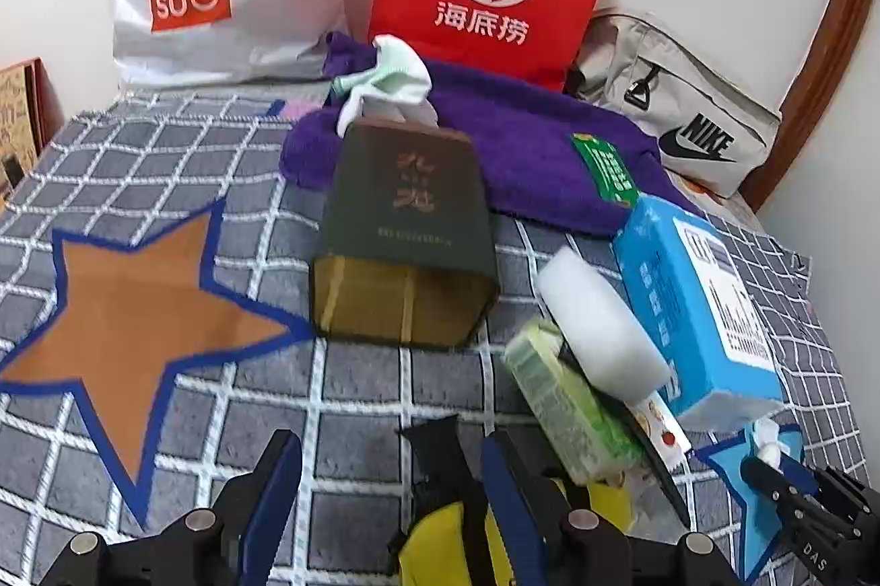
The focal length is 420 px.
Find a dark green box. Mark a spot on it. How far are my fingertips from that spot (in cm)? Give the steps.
Where the fingertips would meet: at (390, 442), depth ≈ 13.1 cm
Dark green box: at (403, 266), depth ≈ 16.1 cm
Ahead = object depth - fingertip depth = 16.1 - 13.1 = 3.0 cm
Right of the fingertips ≈ 0.5 cm
Down from the fingertips ≈ -6.2 cm
Total distance = √(ahead² + right² + down²) = √(3.0² + 0.5² + (-6.2)²) = 6.9 cm
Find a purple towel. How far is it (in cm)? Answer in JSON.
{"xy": [519, 126], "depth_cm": 36.8}
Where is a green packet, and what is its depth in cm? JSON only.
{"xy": [601, 157], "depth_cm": 35.2}
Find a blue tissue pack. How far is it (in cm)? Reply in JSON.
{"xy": [687, 294], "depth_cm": 19.8}
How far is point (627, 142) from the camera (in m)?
0.365
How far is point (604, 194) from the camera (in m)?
0.325
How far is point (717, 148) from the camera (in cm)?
37.3
